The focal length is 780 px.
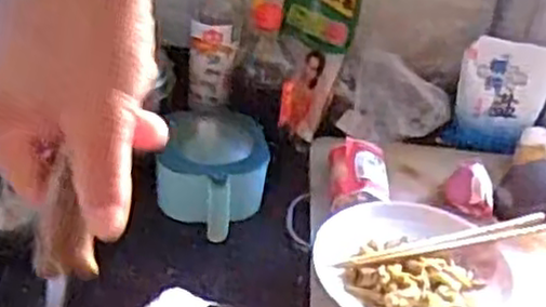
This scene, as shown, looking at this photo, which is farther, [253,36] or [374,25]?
[374,25]

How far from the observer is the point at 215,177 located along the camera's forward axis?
32.97 inches

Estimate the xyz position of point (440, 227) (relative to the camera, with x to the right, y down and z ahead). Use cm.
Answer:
(17.5, 7.8, 84.4)

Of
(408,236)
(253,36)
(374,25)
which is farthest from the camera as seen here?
(374,25)

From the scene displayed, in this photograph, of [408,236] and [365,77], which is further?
[365,77]

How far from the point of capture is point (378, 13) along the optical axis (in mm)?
1036

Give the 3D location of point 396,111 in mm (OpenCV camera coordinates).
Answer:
(155, -52, 1021)

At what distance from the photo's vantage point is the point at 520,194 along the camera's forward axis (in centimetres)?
92.3

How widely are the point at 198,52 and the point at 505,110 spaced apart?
0.387 meters

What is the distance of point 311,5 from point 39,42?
795 mm

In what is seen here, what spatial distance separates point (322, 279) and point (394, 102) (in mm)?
339

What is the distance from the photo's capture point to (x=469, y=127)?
1029 millimetres

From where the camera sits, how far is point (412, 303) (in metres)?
0.749

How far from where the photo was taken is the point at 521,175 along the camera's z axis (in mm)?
924

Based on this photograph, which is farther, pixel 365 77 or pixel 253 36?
pixel 365 77

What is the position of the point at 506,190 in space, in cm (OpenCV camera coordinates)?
(26.5, 4.3, 92.9)

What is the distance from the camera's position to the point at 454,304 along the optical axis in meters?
0.762

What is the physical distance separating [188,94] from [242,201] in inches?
7.69

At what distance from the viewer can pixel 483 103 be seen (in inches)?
39.85

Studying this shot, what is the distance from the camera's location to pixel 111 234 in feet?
1.034

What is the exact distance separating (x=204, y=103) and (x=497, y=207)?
1.213ft

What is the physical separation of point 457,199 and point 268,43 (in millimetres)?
283

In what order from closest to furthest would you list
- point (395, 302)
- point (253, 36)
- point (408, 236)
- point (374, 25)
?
point (395, 302), point (408, 236), point (253, 36), point (374, 25)
